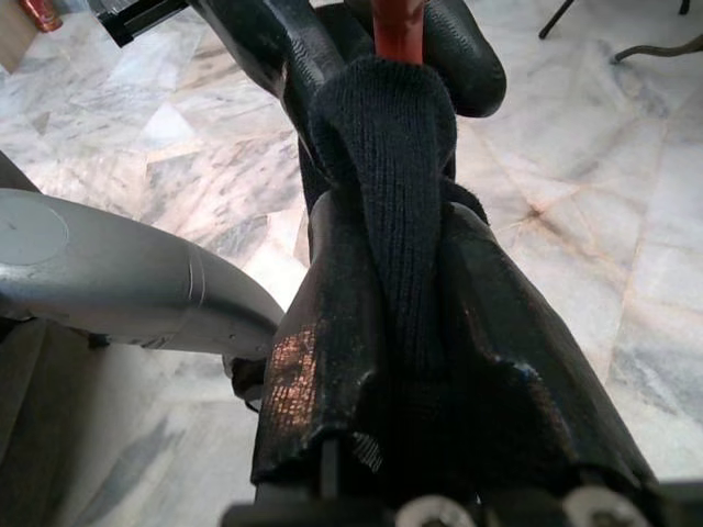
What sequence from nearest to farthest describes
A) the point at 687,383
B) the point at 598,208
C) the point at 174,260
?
1. the point at 174,260
2. the point at 687,383
3. the point at 598,208

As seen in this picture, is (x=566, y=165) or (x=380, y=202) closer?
(x=380, y=202)

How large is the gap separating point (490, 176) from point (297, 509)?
111.1 cm

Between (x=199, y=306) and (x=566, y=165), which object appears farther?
(x=566, y=165)

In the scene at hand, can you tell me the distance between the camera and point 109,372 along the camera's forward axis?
91.3 cm

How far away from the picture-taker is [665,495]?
6.8 centimetres

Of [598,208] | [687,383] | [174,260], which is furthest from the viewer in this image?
[598,208]

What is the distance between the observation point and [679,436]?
0.715 metres

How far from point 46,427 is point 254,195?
0.665 m

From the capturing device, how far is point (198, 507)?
0.759m

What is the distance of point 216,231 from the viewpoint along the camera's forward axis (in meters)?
1.098

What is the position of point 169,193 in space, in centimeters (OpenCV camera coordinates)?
(-49.3, -18.5, 119.4)

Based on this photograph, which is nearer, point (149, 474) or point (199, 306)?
point (199, 306)

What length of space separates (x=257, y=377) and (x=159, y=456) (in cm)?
47.6

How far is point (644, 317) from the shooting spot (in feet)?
2.732

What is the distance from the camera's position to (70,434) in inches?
33.92

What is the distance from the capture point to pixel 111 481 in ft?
2.650

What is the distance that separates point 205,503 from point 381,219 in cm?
85.0

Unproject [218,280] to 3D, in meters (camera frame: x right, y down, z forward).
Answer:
(-0.119, 0.017, 0.395)

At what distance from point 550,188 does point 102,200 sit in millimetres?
1188

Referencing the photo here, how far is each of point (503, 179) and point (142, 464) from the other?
993 millimetres

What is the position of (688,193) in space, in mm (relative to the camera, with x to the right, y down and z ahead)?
(750, -151, 967)

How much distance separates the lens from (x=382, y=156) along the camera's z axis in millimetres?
71
